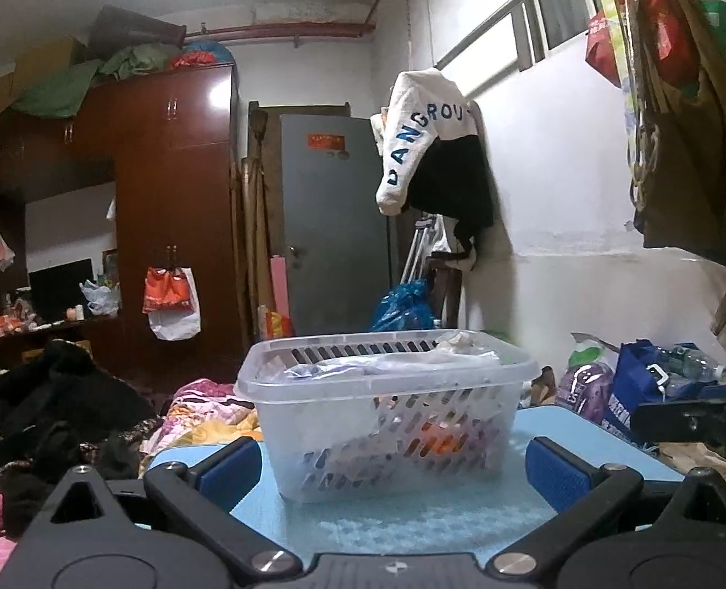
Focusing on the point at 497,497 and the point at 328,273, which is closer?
the point at 497,497

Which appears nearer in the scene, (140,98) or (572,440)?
(572,440)

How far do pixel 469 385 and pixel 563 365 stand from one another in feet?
3.302

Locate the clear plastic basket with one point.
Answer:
(392, 397)

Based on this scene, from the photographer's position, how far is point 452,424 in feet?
1.203

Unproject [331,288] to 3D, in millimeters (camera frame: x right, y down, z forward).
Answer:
(-229, -45, 2938)

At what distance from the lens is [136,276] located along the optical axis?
2.341 meters

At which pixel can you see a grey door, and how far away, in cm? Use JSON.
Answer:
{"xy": [331, 221], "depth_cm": 289.8}

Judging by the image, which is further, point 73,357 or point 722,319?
point 73,357

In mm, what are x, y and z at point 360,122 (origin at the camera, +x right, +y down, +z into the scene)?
(-37, -1300, 2882)

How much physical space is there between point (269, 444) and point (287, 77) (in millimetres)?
3241

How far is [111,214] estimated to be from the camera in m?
2.367

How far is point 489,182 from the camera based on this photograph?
1559 millimetres

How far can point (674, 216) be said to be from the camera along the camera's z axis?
548 mm

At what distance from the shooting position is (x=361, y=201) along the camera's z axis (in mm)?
2940

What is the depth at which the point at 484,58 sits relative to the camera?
57.55 inches

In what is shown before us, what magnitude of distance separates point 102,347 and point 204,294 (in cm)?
82.0

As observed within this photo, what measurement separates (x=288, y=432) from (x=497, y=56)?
63.72 inches

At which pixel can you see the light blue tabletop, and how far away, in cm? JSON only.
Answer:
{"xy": [409, 512], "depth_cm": 34.3}

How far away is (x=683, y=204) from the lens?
0.525m
